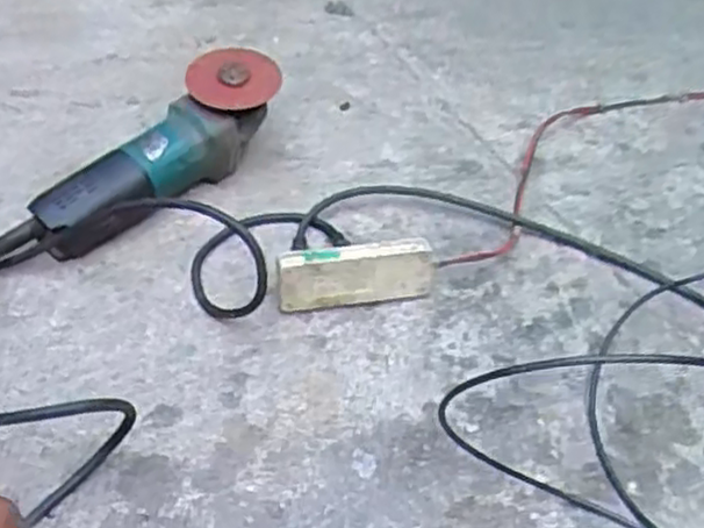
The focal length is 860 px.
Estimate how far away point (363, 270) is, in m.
0.724
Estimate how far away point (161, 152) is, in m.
0.726
